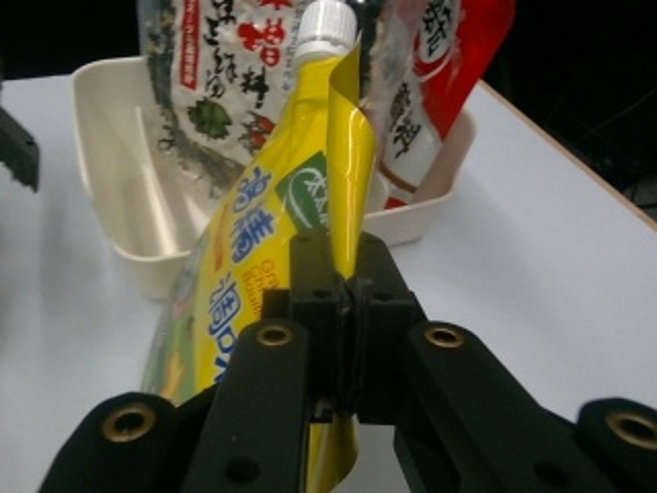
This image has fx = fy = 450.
### What's the range from the camera to the spot at column 222, row 315?
0.125 metres

### What's the range from the camera to the spot at column 276, row 300?
0.088 metres

### What's the range from the camera to the spot at column 407, row 243?
0.338 metres

### What's the range from the camera to the spot at column 590, row 339?
0.307 metres

### What's the range from the camera to the spot at column 239, row 97?
0.251 metres

### What's the range from the camera to the spot at column 536, row 163?
0.439 metres

